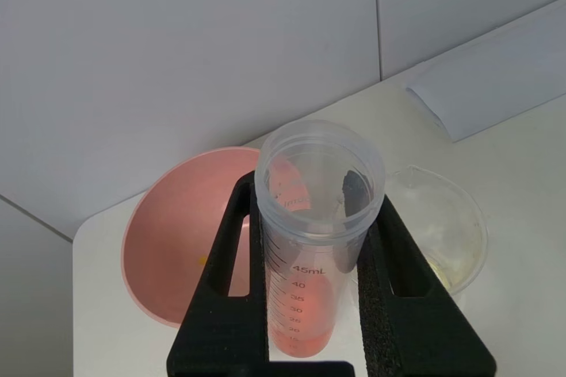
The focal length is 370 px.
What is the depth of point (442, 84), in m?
0.381
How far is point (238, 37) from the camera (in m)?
0.321
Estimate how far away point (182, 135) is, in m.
0.376
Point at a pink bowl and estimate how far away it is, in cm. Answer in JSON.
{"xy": [178, 213], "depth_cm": 33.0}
